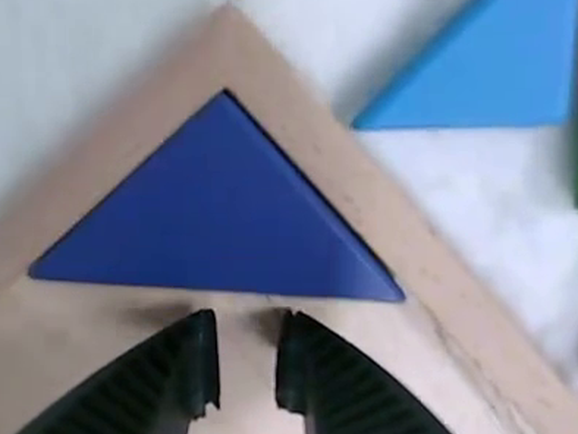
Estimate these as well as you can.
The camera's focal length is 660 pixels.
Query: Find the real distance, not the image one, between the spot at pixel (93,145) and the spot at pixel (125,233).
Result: About 1.7 cm.
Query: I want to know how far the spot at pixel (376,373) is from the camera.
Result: 10.8 cm or so.
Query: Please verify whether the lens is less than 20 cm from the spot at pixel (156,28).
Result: Yes
